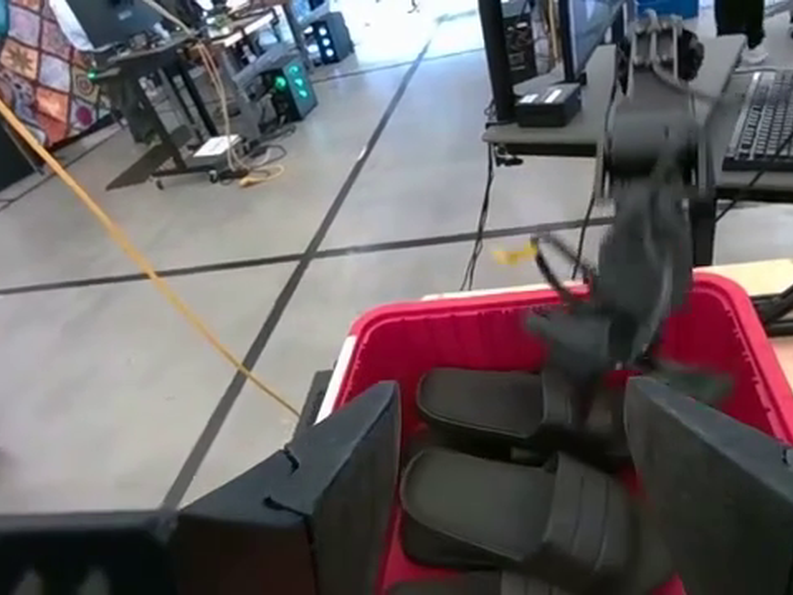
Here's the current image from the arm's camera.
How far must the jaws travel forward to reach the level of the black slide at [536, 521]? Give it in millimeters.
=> Approximately 309mm.
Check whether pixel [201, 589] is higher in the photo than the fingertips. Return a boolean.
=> False.
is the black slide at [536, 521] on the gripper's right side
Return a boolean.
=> true
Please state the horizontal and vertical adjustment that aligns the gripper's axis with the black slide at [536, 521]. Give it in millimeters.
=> Right by 59mm, down by 311mm.
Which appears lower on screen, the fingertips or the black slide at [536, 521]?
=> The black slide at [536, 521].
